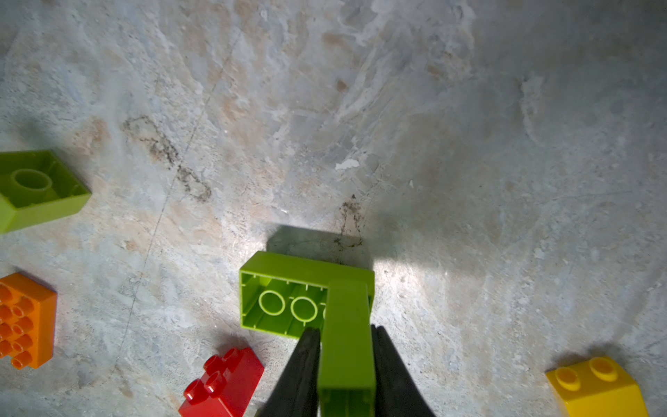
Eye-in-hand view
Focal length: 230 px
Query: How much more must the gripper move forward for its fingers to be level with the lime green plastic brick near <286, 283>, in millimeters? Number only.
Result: 26
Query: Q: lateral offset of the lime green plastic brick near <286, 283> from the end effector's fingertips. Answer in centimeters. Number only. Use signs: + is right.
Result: -2.8
